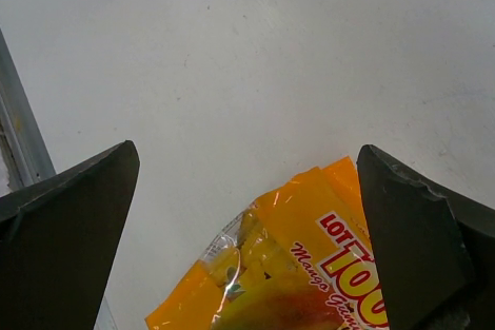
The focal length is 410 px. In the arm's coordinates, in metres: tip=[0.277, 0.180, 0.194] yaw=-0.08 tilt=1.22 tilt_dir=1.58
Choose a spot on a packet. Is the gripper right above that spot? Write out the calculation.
Packet: pixel (283, 284)
Going straight down, the gripper lands at: (297, 193)
Gap right in the picture ≈ -0.010 m
Gap up in the picture ≈ -0.053 m
Picture right, in the arm's axes = (cos(yaw), sin(yaw)) = (cos(-0.08), sin(-0.08)) = (0.997, -0.080)
Picture up, in the arm's axes = (-sin(yaw), cos(yaw)) = (0.080, 0.997)
Move = gap right × picture right + gap up × picture up = -0.010 × (0.997, -0.080) + (-0.053) × (0.080, 0.997) = (-0.014, -0.052) m
Target = tip + move = (0.277, 0.180) + (-0.014, -0.052) = (0.263, 0.128) m
Length of the move = √((-0.014)² + (-0.052)²) = 0.054 m
Lined up (within 0.02 m)? 0.054 ≥ 0.02, so no
